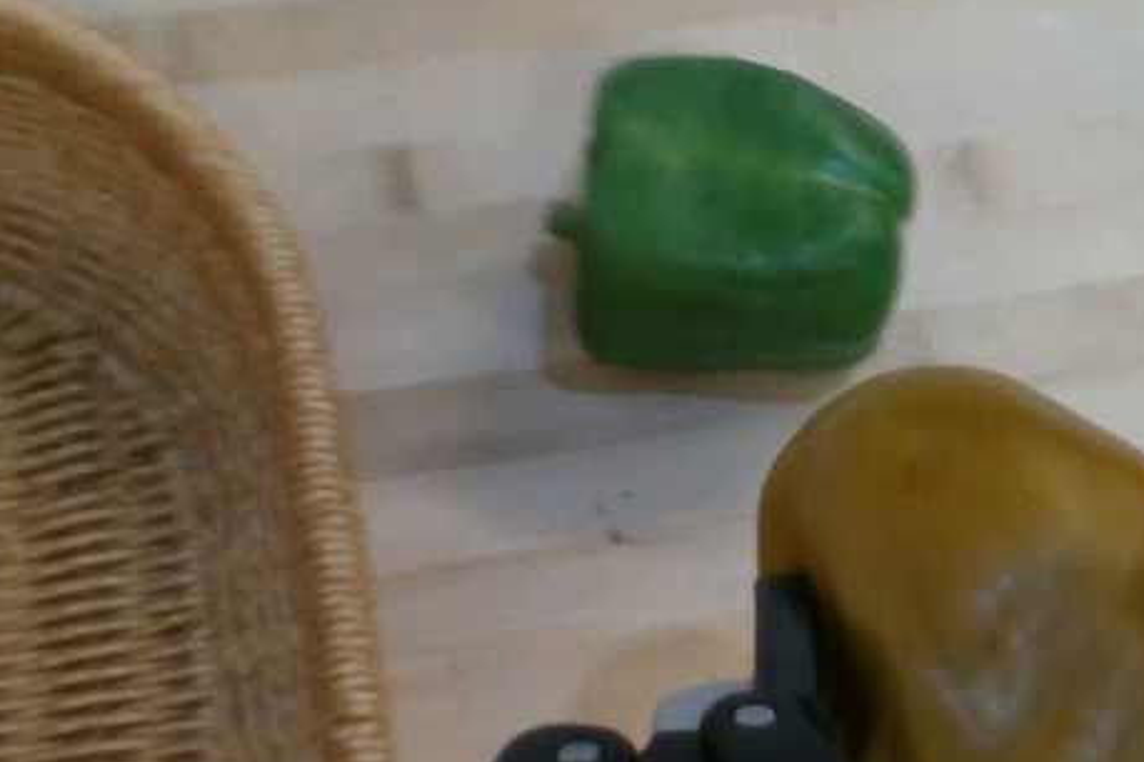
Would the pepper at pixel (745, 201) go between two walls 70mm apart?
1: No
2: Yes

1

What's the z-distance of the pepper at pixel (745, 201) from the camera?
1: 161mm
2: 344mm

2

